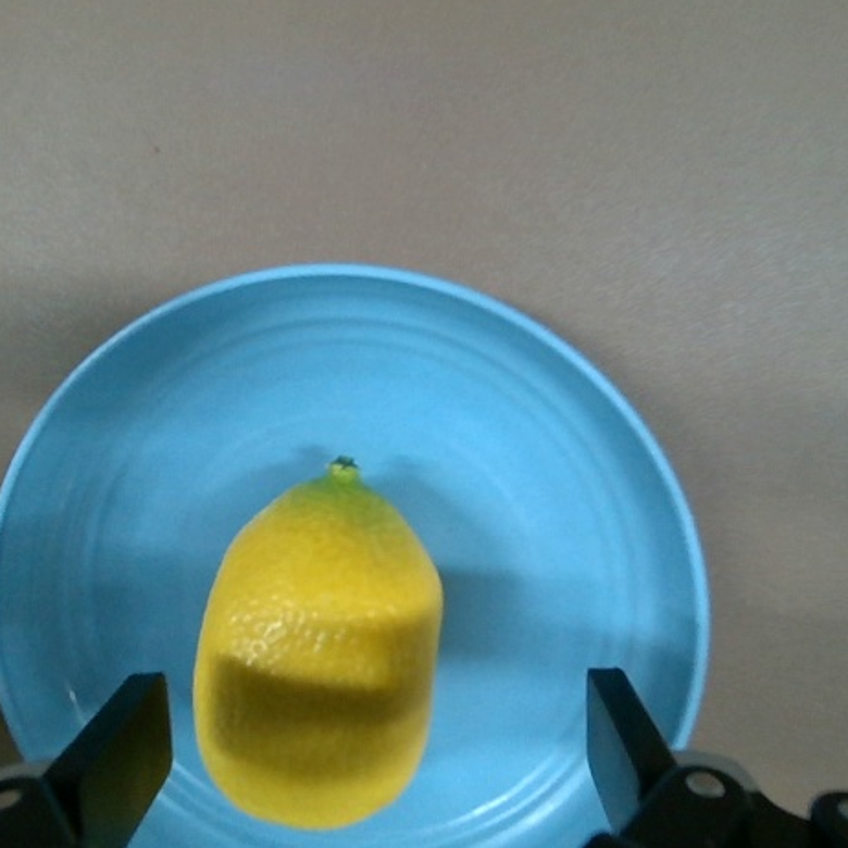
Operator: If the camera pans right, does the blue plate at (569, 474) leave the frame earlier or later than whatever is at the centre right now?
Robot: Later.
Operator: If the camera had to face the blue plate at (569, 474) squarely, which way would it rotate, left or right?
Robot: Right.
